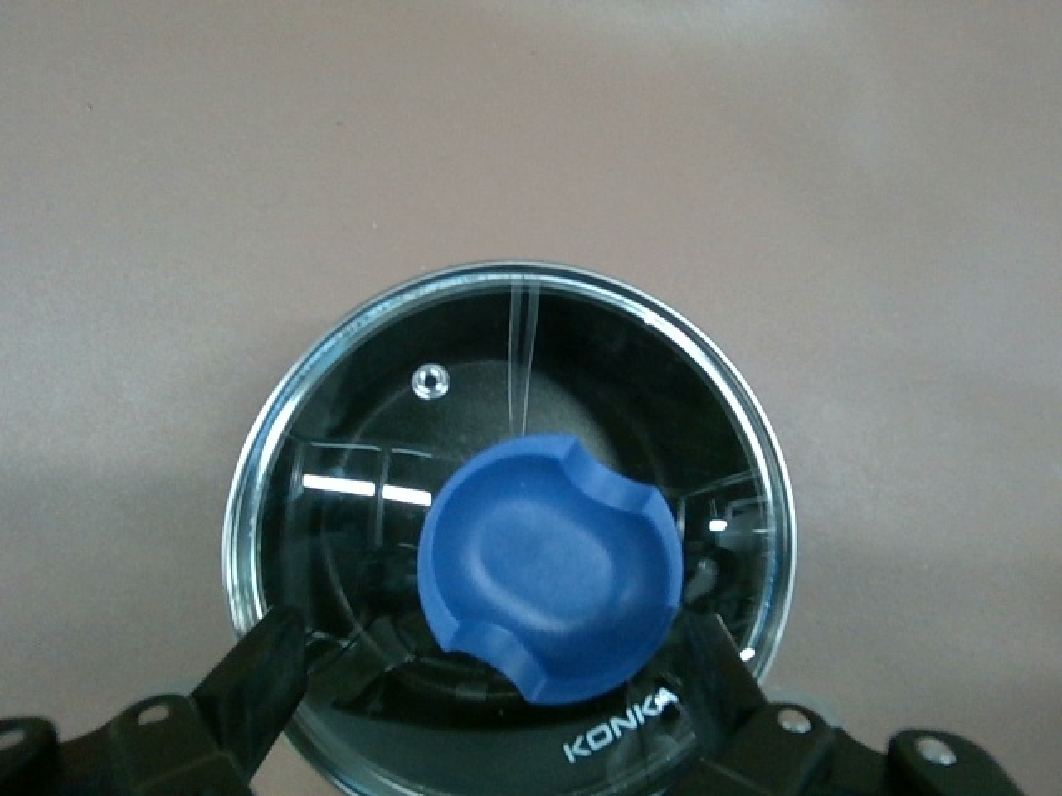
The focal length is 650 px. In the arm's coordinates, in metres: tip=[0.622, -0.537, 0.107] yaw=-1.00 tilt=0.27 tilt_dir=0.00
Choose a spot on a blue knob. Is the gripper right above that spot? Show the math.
Blue knob: at (548, 564)
Where the gripper would land: (495, 648)
Gap right in the image ≈ 0.012 m
Gap up in the image ≈ 0.022 m
Image right, in the arm's axes = (cos(yaw), sin(yaw)) = (cos(-1.00), sin(-1.00)) = (0.540, -0.841)
Image up, in the arm's axes = (-sin(yaw), cos(yaw)) = (0.841, 0.540)
Move = gap right * image right + gap up * image up = 0.012 * (0.540, -0.841) + 0.022 * (0.841, 0.540) = (0.025, 0.002) m
Goal = tip + move = (0.622, -0.537) + (0.025, 0.002) = (0.647, -0.535) m
Distance to move = sqrt(0.025^2 + 0.002^2) = 0.025 m
Lined up (within 0.02 m)? 0.025 >= 0.02, so no
